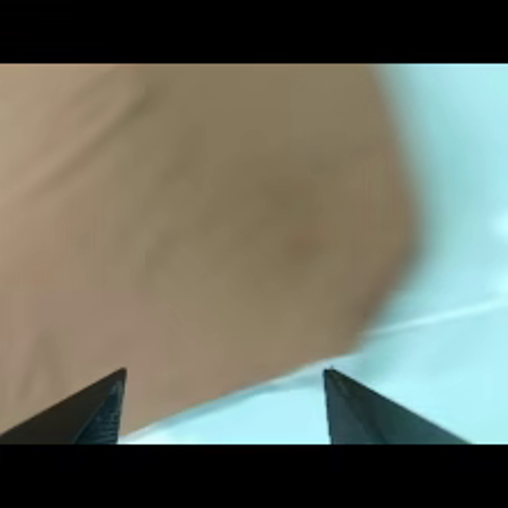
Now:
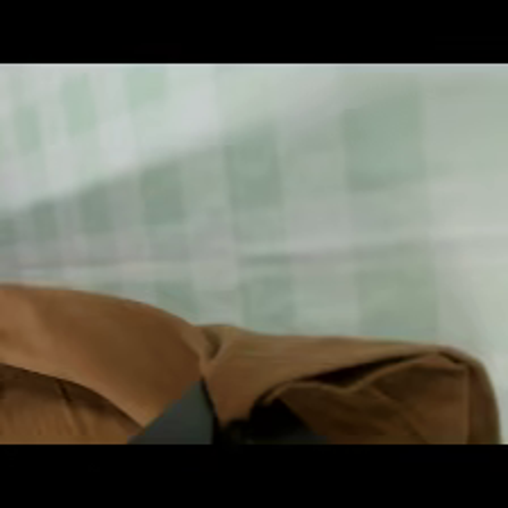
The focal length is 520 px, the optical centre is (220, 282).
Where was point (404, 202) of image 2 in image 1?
out of view
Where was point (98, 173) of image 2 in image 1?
out of view
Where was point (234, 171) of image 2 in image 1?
out of view
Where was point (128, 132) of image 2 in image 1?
out of view
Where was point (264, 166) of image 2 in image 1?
out of view
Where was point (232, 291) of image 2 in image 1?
out of view
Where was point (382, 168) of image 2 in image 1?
out of view
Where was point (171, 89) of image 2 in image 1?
out of view
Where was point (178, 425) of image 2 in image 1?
on the gripper
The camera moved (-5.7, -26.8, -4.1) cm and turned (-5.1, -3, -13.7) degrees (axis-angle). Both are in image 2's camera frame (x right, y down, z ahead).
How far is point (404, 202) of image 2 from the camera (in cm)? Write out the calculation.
In image 1: out of view, so can't triangulate
Estimated depth ≈ 24.6 cm
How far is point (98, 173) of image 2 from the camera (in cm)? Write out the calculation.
In image 1: out of view, so can't triangulate
Estimated depth ≈ 40.4 cm
